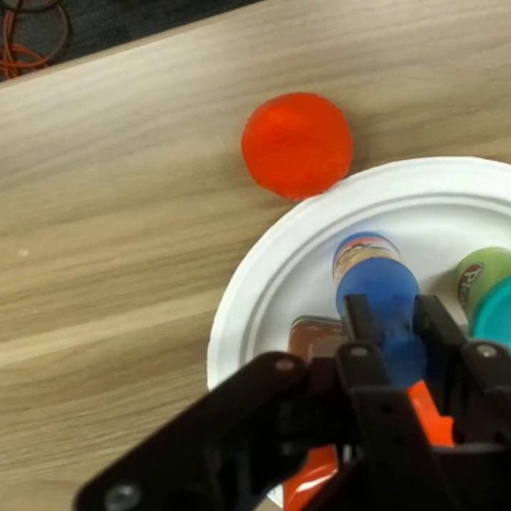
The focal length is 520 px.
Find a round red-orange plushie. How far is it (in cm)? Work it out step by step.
Position in the image: (294, 143)
Edges: (246, 162), (348, 128)
Apparent size = √((348 − 246)² + (162 − 128)²) = 108 px
Physical size ≈ 4.3 cm
Depth = focal length × physical size / apparent size = 520 × 4.3 / 108 = 20.7 cm
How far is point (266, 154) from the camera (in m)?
0.202
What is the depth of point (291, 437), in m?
0.120
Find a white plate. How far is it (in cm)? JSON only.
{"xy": [453, 206], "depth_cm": 24.6}
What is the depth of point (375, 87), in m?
0.232
